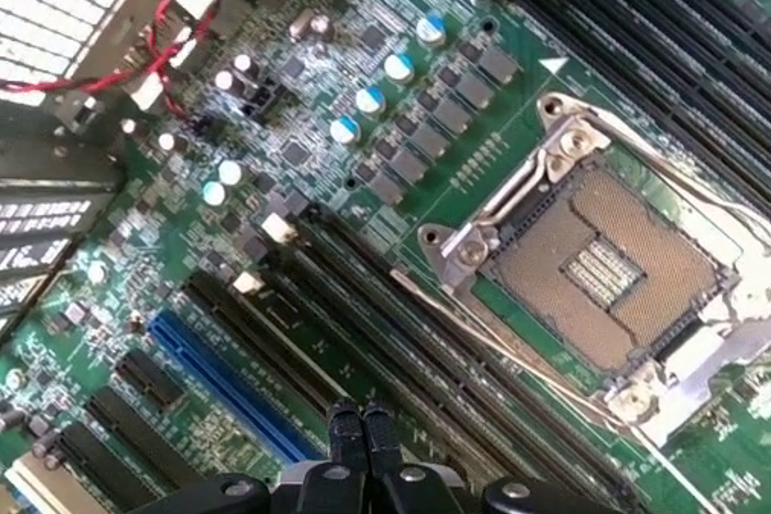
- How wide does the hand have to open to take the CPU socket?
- Maybe 5.8 centimetres.
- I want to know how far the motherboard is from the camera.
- Maybe 20.4 centimetres.
